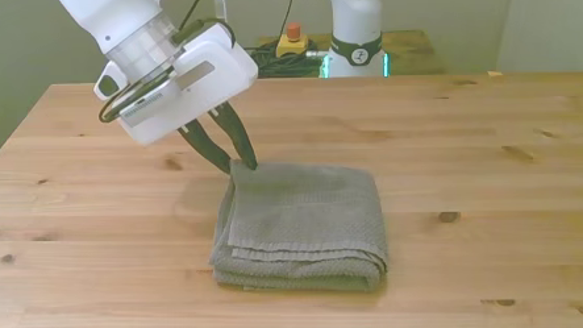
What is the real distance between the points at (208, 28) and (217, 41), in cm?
1.9
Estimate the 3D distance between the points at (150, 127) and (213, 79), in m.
0.124
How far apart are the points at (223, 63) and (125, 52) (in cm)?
11.0
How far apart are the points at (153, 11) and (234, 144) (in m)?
0.189
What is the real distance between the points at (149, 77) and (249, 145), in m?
0.153
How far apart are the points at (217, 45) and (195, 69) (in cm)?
4.6
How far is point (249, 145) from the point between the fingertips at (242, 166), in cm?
3.6
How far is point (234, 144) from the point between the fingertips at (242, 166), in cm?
4.5
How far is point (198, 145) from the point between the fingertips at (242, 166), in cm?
6.5
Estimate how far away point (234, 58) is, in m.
0.589
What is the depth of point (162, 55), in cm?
59.3
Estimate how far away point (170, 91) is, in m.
0.633
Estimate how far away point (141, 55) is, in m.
0.586
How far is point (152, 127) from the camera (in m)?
0.668
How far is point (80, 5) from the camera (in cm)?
56.6
